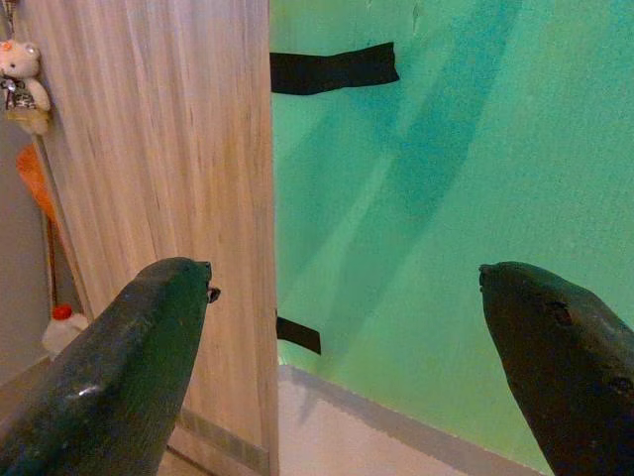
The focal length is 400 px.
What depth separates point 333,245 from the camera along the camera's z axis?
21.2cm

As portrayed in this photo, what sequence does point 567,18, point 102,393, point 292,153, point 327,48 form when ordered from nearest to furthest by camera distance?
point 102,393, point 567,18, point 327,48, point 292,153

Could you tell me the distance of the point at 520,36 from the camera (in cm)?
14.4

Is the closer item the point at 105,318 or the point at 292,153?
the point at 105,318

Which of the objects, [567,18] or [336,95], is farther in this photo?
[336,95]

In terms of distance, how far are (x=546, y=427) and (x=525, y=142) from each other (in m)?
0.114

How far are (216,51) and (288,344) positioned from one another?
30.4 centimetres

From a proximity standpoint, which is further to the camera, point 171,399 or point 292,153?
point 292,153

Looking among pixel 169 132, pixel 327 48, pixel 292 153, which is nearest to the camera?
pixel 327 48

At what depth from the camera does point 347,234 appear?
0.205m

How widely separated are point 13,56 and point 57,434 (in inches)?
26.16

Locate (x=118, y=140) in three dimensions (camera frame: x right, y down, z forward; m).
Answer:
(-0.265, -0.125, 0.530)

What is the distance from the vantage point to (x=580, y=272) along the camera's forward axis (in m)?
0.162

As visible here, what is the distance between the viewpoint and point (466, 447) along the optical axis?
0.223m

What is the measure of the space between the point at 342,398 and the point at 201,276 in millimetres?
195

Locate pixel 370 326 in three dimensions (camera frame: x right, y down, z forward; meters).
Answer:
(0.029, 0.050, 0.220)

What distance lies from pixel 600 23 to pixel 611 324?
118 mm

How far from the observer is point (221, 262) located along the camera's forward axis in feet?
1.697

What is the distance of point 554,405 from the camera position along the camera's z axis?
2.82 inches

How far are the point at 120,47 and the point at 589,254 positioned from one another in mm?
509

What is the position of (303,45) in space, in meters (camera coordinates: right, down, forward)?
(-0.007, -0.086, 0.180)

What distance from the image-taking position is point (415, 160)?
176mm

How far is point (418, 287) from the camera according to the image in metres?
0.197
